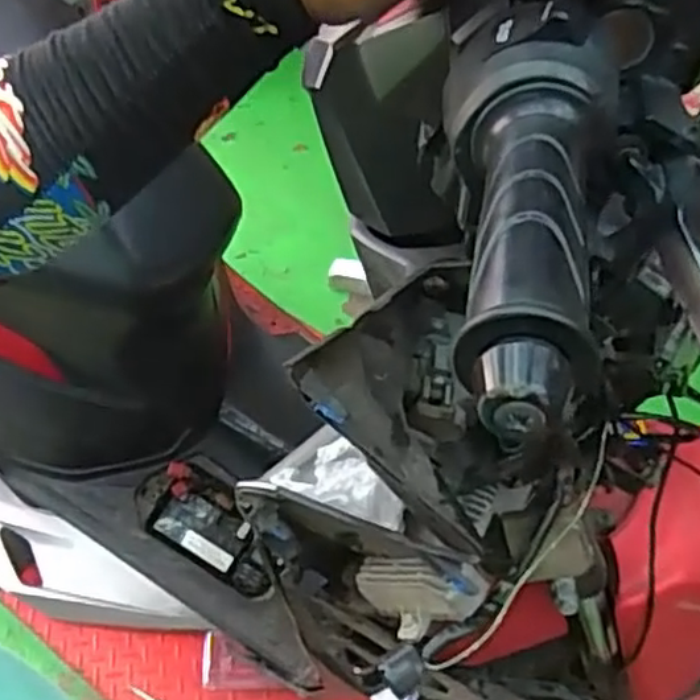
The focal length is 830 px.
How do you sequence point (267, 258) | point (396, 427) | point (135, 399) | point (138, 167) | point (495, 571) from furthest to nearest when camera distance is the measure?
point (267, 258)
point (135, 399)
point (495, 571)
point (396, 427)
point (138, 167)

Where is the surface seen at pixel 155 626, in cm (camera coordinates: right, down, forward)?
(-29.0, 40.8, 121.1)

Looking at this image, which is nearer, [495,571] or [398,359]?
[398,359]

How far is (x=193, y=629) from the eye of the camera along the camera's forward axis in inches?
47.67

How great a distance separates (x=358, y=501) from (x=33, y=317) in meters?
0.428

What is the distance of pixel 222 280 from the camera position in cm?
115.3

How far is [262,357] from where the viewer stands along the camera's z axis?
1.127m

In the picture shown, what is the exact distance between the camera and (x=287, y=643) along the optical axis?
3.163 feet

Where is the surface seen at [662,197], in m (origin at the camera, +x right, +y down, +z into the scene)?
(0.111, -0.055, 0.310)

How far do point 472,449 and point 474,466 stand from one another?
1.4 centimetres

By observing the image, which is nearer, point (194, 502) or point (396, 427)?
point (396, 427)

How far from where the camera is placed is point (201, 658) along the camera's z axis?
1.199m

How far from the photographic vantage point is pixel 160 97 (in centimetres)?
36.3

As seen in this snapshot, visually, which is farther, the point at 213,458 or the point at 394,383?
the point at 213,458

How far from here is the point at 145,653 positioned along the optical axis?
120.1 centimetres

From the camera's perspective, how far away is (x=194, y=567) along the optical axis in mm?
1001

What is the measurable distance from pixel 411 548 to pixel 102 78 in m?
0.345

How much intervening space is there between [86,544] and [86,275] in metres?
0.631

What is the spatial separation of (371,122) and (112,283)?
0.383 meters

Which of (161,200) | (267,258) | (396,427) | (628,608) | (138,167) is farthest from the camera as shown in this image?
(267,258)

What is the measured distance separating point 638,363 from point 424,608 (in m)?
0.224

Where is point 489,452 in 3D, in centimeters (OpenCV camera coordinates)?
(9.4, 7.0, 58.6)

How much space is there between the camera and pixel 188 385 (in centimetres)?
108.1
